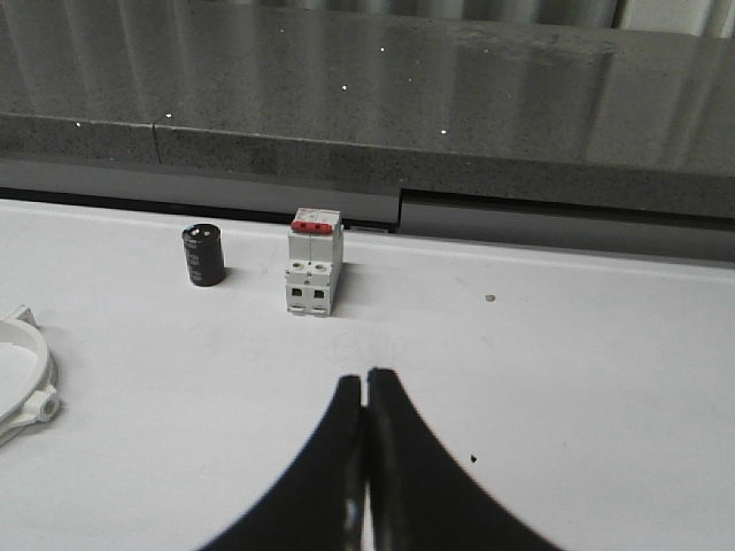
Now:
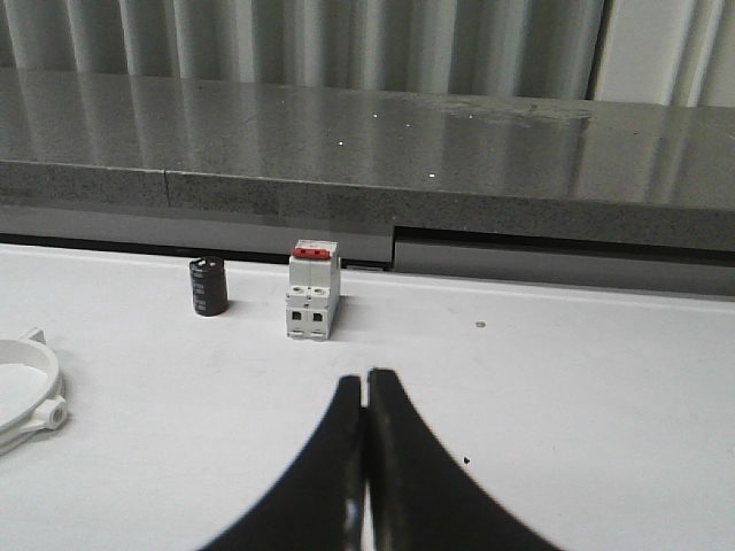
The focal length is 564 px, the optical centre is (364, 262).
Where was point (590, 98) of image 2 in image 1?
[617, 25]
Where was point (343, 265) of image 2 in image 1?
[347, 227]
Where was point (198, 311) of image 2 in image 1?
[193, 281]
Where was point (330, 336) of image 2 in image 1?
[332, 312]
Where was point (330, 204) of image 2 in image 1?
[332, 164]
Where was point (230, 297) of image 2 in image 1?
[227, 265]
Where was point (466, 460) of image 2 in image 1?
[473, 458]
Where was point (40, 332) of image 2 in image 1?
[28, 309]
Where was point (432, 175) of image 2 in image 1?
[443, 131]
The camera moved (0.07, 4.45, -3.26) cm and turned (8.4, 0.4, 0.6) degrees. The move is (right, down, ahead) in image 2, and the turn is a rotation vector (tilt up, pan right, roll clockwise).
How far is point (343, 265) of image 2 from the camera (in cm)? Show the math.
Match in image 1: (347, 227)
Lens distortion: small
Without the rotation = (347, 227) rotated by (-8.4, -0.4, -0.6) degrees = (343, 310)
Disparity in y = 310 - 265 = 45 px
Pixels from centre = 310 - 262 = 48 px
Depth = (focal length * move down - pixels from centre * move ahead) / disparity = (564 * 4.45 - 48 * (-3.26)) / 45 = (2509.8 - (-156.48)) / 45 = 2666.28 / 45 = 59.3 cm
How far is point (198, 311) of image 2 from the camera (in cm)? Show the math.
Match in image 1: (193, 281)
Lens distortion: small
Without the rotation = (193, 281) rotated by (-8.4, -0.4, -0.6) degrees = (187, 367)
Disparity in y = 367 - 311 = 56 px
Pixels from centre = 367 - 262 = 105 px
Depth = (focal length * move down - pixels from centre * move ahead) / disparity = (564 * 4.45 - 105 * (-3.26)) / 56 = (2509.8 - (-342.3)) / 56 = 2852.1 / 56 = 50.9 cm
